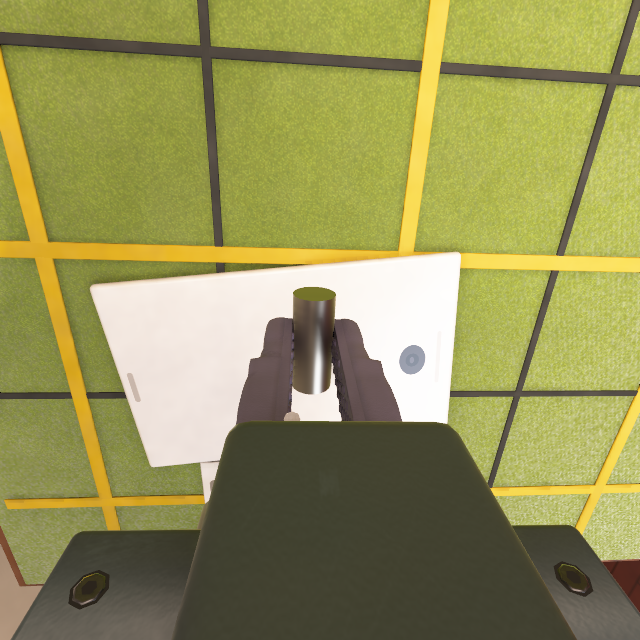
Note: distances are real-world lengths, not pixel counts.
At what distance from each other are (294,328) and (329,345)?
0.66 inches

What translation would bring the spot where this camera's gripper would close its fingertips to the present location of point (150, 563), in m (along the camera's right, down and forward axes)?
(-0.021, 0.028, -0.116)

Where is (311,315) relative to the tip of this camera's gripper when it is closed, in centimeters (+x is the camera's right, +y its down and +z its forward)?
(0.0, -0.9, -2.0)

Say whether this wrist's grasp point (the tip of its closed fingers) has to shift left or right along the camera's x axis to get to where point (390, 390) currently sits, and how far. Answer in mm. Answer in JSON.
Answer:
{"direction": "right", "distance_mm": 25}

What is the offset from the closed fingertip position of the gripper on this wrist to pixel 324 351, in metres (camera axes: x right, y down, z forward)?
(0.005, 0.007, -0.012)

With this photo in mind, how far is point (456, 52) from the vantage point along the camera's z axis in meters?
0.301

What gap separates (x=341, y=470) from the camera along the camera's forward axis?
0.137 feet

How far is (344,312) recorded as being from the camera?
37.6 cm

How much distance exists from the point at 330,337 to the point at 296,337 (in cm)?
1.4

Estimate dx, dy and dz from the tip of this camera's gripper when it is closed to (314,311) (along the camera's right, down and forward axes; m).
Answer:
(0.001, -0.010, -0.021)

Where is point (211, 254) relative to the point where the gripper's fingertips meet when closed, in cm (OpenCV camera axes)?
(-9.9, -6.9, 18.2)

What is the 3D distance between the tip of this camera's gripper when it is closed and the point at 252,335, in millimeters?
221

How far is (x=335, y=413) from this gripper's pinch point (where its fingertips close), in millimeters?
277

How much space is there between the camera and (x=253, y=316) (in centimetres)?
37.1

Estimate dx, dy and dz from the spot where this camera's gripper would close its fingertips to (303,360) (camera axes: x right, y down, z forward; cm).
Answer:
(-0.4, 1.0, -1.1)

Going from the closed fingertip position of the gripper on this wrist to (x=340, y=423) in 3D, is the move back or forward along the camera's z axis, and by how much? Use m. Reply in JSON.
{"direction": "back", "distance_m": 0.119}

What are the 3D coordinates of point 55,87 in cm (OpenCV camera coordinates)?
(-20.9, -18.4, 29.2)

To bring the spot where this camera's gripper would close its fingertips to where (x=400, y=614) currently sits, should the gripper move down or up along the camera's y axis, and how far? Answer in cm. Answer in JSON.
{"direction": "down", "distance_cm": 1.6}

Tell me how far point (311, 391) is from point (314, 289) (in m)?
0.045

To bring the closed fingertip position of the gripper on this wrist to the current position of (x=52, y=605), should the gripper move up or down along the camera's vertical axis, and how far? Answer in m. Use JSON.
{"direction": "down", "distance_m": 0.030}
